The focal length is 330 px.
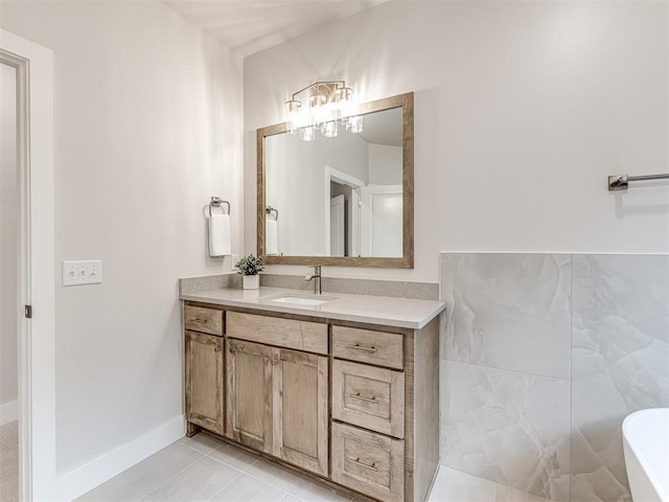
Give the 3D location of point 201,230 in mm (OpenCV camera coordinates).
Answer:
(-911, -139, 2285)

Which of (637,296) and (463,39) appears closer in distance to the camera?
(637,296)

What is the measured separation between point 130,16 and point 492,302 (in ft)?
8.29

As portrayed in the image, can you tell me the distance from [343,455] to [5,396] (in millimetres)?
2500

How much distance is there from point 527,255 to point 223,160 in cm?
206

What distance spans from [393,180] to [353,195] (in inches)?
10.9

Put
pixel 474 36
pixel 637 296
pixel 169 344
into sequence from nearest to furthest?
pixel 637 296, pixel 474 36, pixel 169 344

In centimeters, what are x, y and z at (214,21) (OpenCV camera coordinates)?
(-79, -151, 220)

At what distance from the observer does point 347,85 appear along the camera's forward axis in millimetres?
2164

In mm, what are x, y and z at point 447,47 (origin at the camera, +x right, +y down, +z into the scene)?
(629, -1128, 1855)

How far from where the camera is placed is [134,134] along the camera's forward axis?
6.24 feet

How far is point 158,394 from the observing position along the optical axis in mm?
2037

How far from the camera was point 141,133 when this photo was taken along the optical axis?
1938 mm

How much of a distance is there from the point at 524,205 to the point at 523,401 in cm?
97

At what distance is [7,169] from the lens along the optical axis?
2.40 m

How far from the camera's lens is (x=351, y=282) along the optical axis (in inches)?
85.0

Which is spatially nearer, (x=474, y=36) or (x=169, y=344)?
(x=474, y=36)

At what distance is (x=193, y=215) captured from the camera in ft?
7.35

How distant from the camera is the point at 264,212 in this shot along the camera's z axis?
99.0 inches

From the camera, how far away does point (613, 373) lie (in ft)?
4.87

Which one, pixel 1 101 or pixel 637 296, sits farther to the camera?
pixel 1 101

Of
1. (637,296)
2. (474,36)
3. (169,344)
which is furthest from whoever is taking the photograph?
(169,344)

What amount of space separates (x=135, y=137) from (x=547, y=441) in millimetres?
2682
